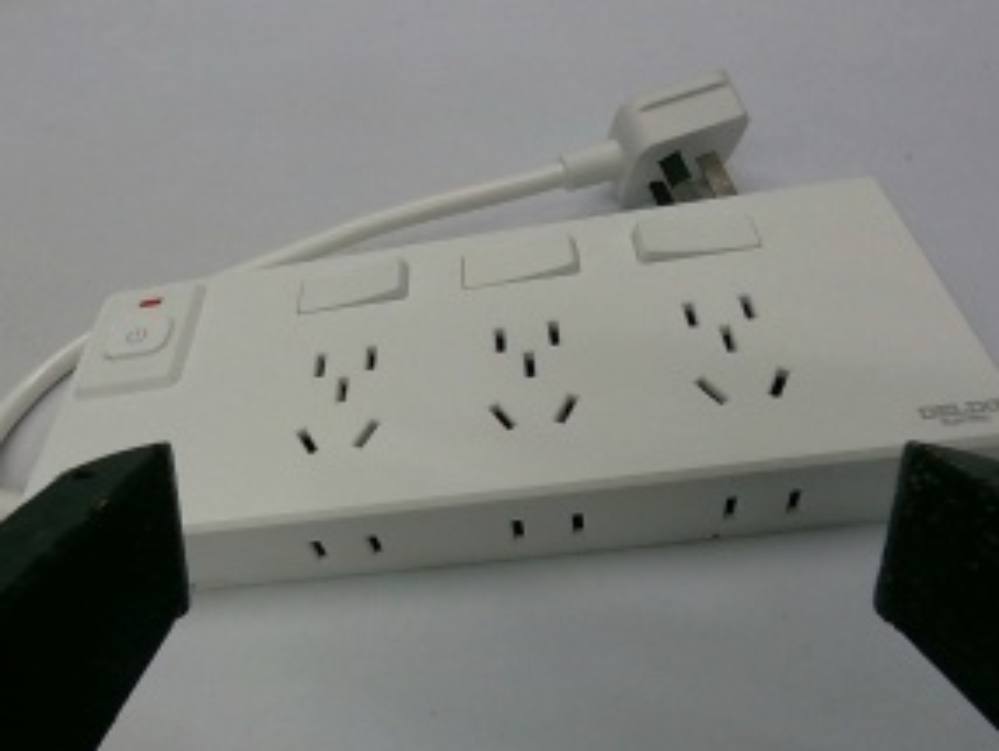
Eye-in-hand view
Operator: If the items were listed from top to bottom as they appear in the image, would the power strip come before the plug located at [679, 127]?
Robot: no
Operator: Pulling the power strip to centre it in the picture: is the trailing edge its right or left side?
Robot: right
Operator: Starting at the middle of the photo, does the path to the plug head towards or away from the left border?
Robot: away from
